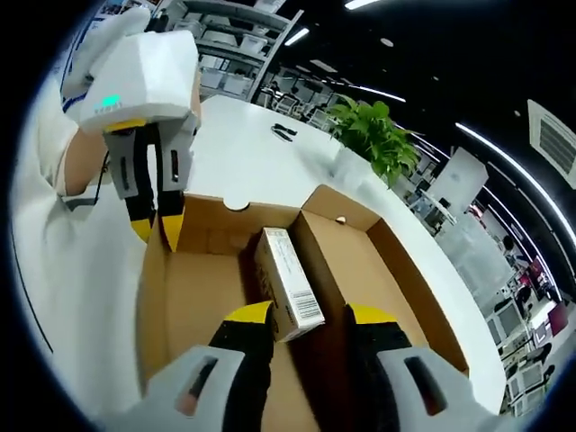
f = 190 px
Input: Please estimate how far the spot at pixel x=379, y=271 lies from the spot at pixel x=321, y=358. In inches, please.
Output: Estimated: 5.5 inches.
Input: Distance of the spot at pixel x=324, y=88 from the lens? In inches, please.
Output: About 177.9 inches from the camera.
Input: At what distance from the camera does the spot at pixel x=164, y=321 appear? In inches, please.
Output: About 4.9 inches from the camera.
Input: What's the as-the-crow-flies distance from the spot at pixel x=454, y=302 to the spot at pixel x=164, y=321? In inches, please.
Output: Somewhere around 28.6 inches.
Input: farther from camera: the spot at pixel x=379, y=271 or the spot at pixel x=264, y=320?
Output: Probably the spot at pixel x=379, y=271.
Input: Tell me the distance from the viewpoint to the spot at pixel x=454, y=302. In inches, please.
Output: 16.9 inches, roughly.
